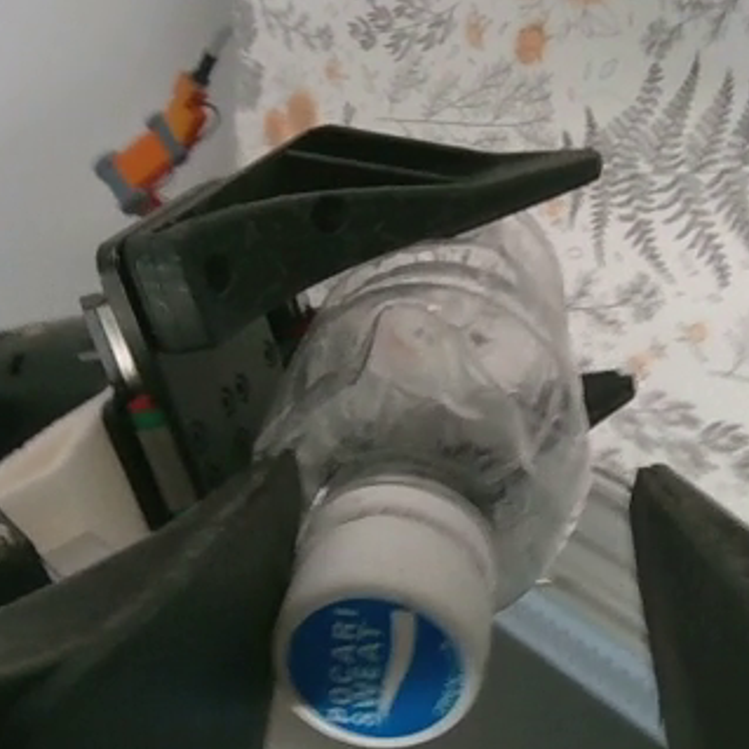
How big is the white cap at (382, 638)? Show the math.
True span ≈ 3.8 cm
Edge pixels: (367, 746), (406, 476)
Span in the image = √((406 - 367)² + (746 - 476)²) = 273 px
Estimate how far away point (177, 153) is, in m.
0.78
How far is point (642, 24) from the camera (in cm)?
41.9
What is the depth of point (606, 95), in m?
0.44
